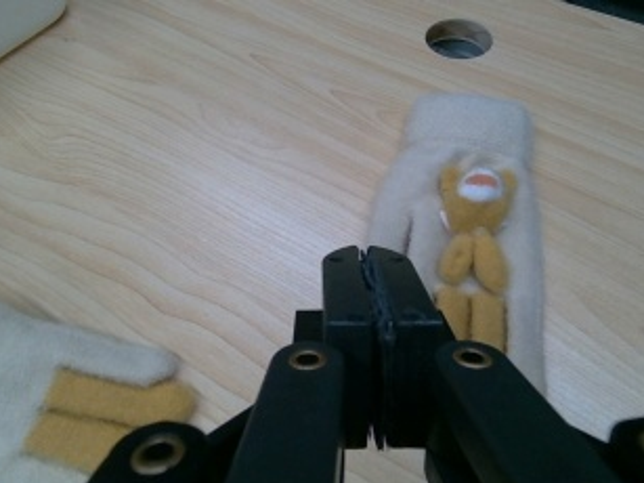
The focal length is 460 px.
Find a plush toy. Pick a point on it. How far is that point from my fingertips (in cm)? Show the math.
Where the fingertips would meet: at (360, 286), depth ≈ 11.2 cm
Plush toy: at (477, 190), depth ≈ 23.0 cm
Ahead = object depth − fingertip depth = 23.0 − 11.2 = 11.8 cm
Right of the fingertips ≈ 6.9 cm
Down from the fingertips ≈ -4.0 cm
Distance = √(ahead² + right² + down²) = √(11.8² + 6.9² + (-4.0)²) = 14.2 cm
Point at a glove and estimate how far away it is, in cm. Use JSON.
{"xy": [17, 393], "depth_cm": 19.6}
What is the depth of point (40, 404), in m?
0.199
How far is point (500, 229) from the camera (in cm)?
24.5
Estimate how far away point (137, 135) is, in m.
0.305
